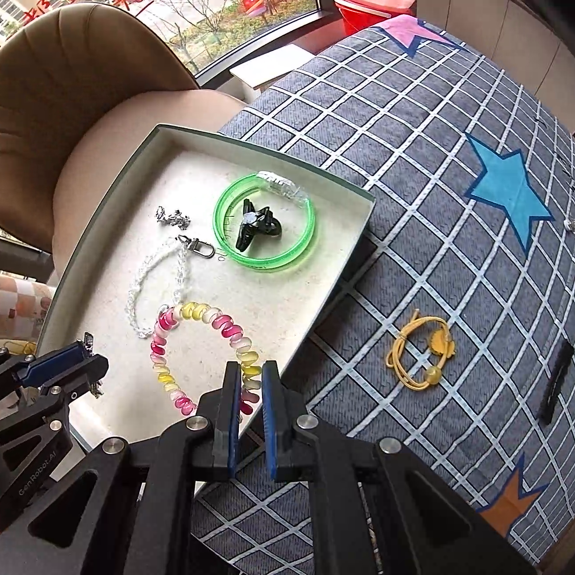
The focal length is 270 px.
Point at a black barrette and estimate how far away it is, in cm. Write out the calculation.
Pixel: (254, 222)
Edge pixels: (240, 224), (281, 231)
Size in pixels = √((281 − 240)² + (231 − 224)²) = 42 px
Physical size ≈ 3.1 cm
Depth = focal length × physical size ÷ size in pixels = 270 × 3.1 ÷ 42 = 19.9 cm
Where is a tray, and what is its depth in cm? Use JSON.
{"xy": [181, 168], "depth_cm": 23.3}
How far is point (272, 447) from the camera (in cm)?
6.7
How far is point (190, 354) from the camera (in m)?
0.205
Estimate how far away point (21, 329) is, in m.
0.557
